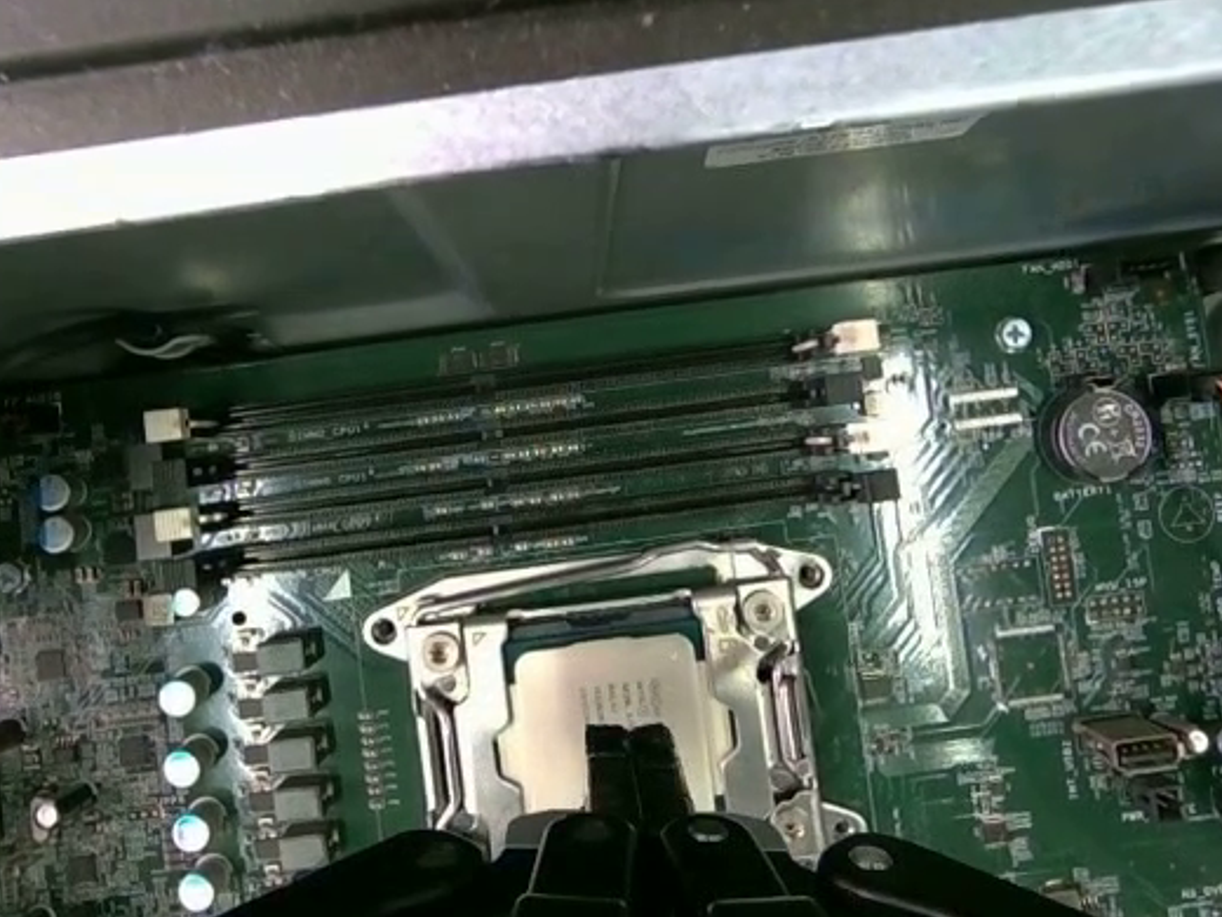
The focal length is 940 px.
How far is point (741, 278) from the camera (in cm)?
19.3
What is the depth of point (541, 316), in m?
0.202
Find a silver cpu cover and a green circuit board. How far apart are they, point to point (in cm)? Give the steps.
Silver cpu cover: at (515, 664), depth ≈ 19.6 cm
Green circuit board: at (1014, 603), depth ≈ 20.3 cm
Offset in the image plane ≈ 10.9 cm
Depth offset = 20.3 − 19.6 = 0.7 cm
Straight-line distance = √(offset in the image plane² + depth offset²) = √(10.9² + 0.7²) = 10.9 cm
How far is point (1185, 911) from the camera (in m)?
0.200
